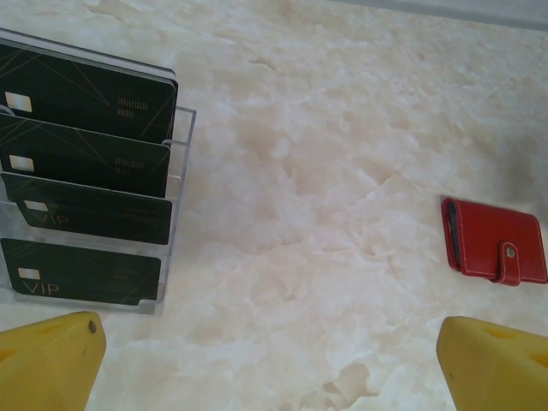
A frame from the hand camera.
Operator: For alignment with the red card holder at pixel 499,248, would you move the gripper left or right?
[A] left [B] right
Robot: [B] right
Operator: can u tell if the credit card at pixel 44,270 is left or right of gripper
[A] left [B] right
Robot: [A] left
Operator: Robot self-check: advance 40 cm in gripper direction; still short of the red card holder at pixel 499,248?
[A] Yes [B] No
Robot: [B] No
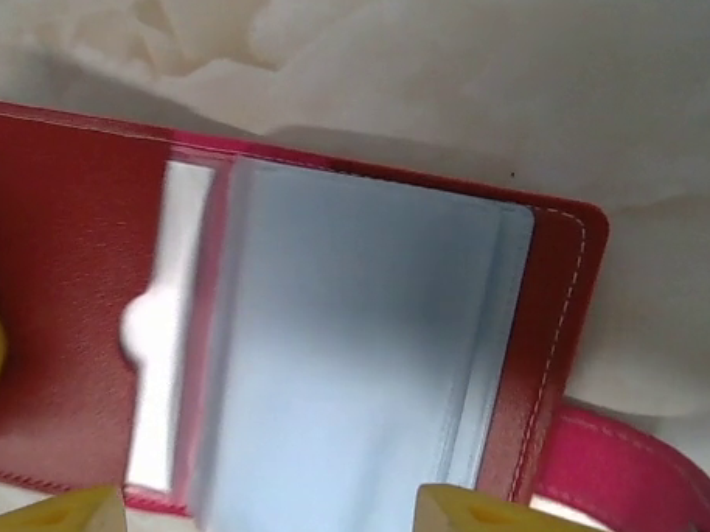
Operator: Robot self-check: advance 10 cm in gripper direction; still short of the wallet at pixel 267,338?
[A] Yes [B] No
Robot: [B] No
